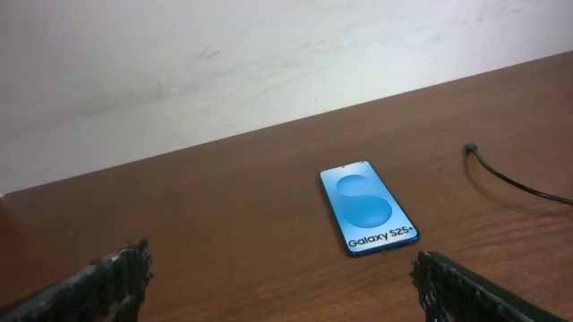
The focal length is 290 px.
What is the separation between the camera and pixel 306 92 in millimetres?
604

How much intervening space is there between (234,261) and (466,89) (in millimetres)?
552

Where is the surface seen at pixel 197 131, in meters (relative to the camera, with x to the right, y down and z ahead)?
(-0.189, -0.063, 0.614)

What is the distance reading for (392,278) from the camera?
26.8 cm

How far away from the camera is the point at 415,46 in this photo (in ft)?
1.925

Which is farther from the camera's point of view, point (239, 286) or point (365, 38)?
point (365, 38)

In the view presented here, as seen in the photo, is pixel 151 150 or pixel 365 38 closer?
pixel 365 38

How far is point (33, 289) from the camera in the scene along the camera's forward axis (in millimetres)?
357

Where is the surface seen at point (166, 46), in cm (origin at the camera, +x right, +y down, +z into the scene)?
(-22.0, -21.0, 52.6)

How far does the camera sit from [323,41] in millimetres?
559

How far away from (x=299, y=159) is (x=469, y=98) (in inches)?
13.77

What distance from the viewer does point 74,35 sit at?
19.63 inches

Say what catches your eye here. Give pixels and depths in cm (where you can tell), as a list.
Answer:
- thin black cable (510,179)
- brown wooden table (224,241): 35.8 cm

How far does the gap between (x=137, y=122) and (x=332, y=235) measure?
0.468 metres

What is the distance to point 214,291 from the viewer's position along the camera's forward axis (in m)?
0.298

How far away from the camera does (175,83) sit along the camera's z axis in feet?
1.838

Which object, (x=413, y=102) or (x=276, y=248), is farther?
(x=413, y=102)

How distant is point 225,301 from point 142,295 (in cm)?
20.8
